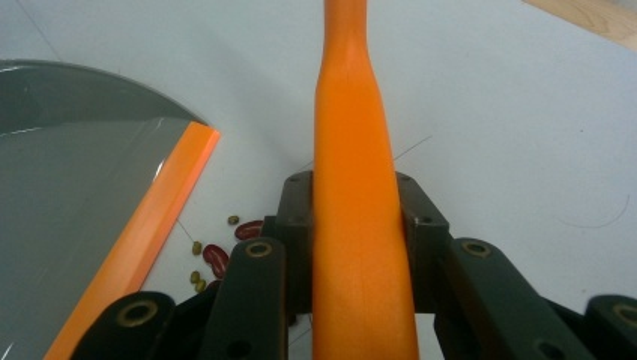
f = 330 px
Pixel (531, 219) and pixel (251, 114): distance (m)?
0.157 m.
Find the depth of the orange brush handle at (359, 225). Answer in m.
0.082 m.
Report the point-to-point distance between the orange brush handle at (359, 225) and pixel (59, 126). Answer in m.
0.193 m.
